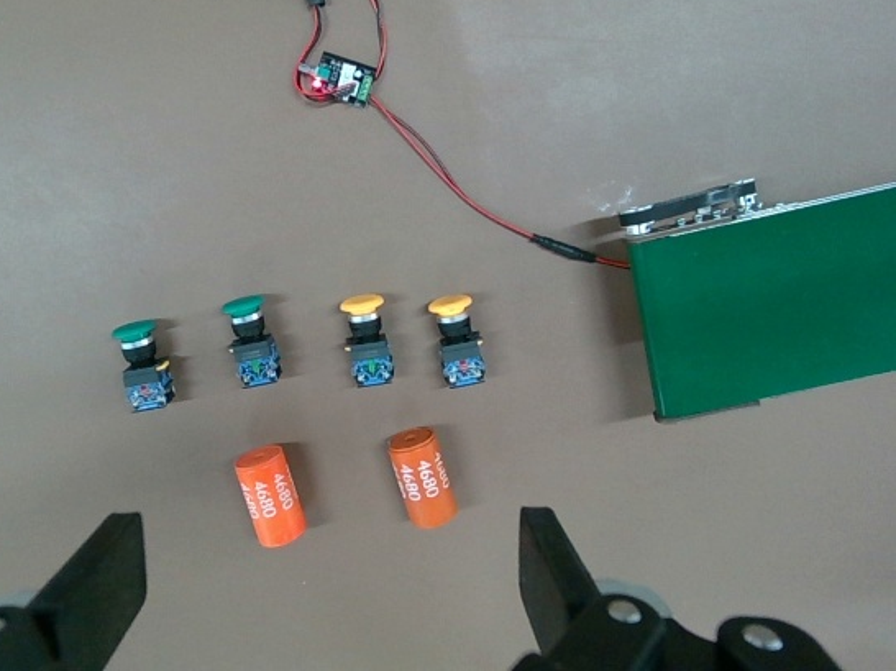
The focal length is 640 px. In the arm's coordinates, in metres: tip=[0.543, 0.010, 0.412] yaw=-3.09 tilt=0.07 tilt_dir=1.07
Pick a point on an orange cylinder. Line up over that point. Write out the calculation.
Orange cylinder: at (263, 473)
Going straight down, the gripper lands at: (383, 282)
Gap right in the image ~ -0.109 m
Gap up in the image ~ -0.164 m
Image right, in the arm's axes = (cos(yaw), sin(yaw)) = (cos(-3.09), sin(-3.09)) = (-0.999, -0.052)
Image up, in the arm's axes = (-sin(yaw), cos(yaw)) = (0.052, -0.999)
Move = gap right * image right + gap up * image up = -0.109 * (-0.999, -0.052) + (-0.164) * (0.052, -0.999) = (0.100, 0.170) m
Goal = tip + move = (0.543, 0.010) + (0.100, 0.170) = (0.643, 0.180) m
Length of the move = sqrt(0.100**2 + 0.170**2) = 0.197 m
Already lined up (within 0.02 m)? 0.197 >= 0.02, so no
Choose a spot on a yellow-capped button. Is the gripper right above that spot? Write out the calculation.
Yellow-capped button: at (358, 305)
Going straight down, the gripper lands at: (383, 282)
Gap right in the image ~ -0.021 m
Gap up in the image ~ -0.016 m
Image right, in the arm's axes = (cos(yaw), sin(yaw)) = (cos(-3.09), sin(-3.09)) = (-0.999, -0.052)
Image up, in the arm's axes = (-sin(yaw), cos(yaw)) = (0.052, -0.999)
Move = gap right * image right + gap up * image up = -0.021 * (-0.999, -0.052) + (-0.016) * (0.052, -0.999) = (0.020, 0.017) m
Goal = tip + move = (0.543, 0.010) + (0.020, 0.017) = (0.563, 0.027) m
Length of the move = sqrt(0.020**2 + 0.017**2) = 0.026 m
Lined up (within 0.02 m)? 0.026 >= 0.02, so no
